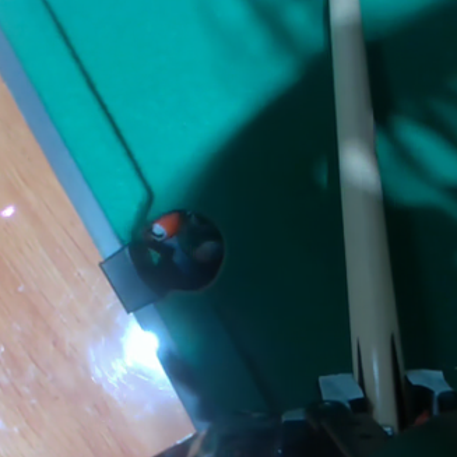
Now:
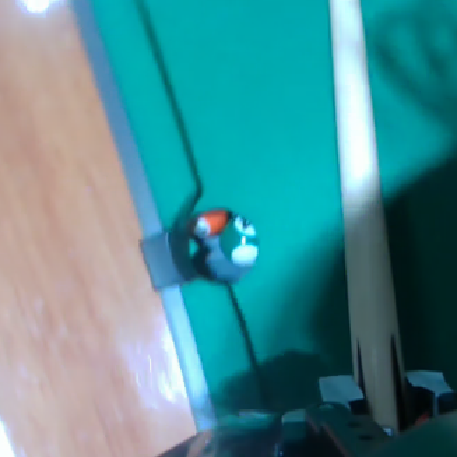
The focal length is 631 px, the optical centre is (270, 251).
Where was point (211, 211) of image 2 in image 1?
[165, 214]
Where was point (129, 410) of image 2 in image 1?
[121, 435]
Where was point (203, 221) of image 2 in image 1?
[157, 225]
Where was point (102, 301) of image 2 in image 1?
[67, 330]
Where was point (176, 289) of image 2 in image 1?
[150, 307]
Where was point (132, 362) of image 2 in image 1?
[113, 386]
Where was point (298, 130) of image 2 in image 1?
[239, 113]
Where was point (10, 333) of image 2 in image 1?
out of view
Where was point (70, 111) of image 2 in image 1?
out of view
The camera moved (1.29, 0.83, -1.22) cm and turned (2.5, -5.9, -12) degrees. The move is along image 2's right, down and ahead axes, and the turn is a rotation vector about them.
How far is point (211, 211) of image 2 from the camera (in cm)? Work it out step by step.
Same point in image 1: (165, 214)
Lens distortion: small
Without the rotation = (165, 214) rotated by (-2.5, 5.9, 12) degrees = (238, 228)
Parallax in x = 238 − 211 = 27 px
Pixels from centre = 238 − 270 = -32 px
Depth = (focal length × move right − pixels from centre × move ahead) ÷ parallax = (631 × 1.29 − (-32) × (-1.22)) ÷ 27 = (813.99 − 39.04) ÷ 27 = 774.95 ÷ 27 = 28.7 cm
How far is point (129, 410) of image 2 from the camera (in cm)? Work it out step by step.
Same point in image 1: (121, 435)
Lens distortion: small
Without the rotation = (121, 435) rotated by (-2.5, 5.9, 12) degrees = (149, 433)
Parallax in y = 433 − 410 = 23 px
Pixels from centre = 433 − 251 = 182 px
Depth = (focal length × move down − pixels from centre × move ahead) ÷ parallax = (631 × 0.83 − 182 × (-1.22)) ÷ 23 = (523.73 − (-222.04)) ÷ 23 = 745.77 ÷ 23 = 32.4 cm
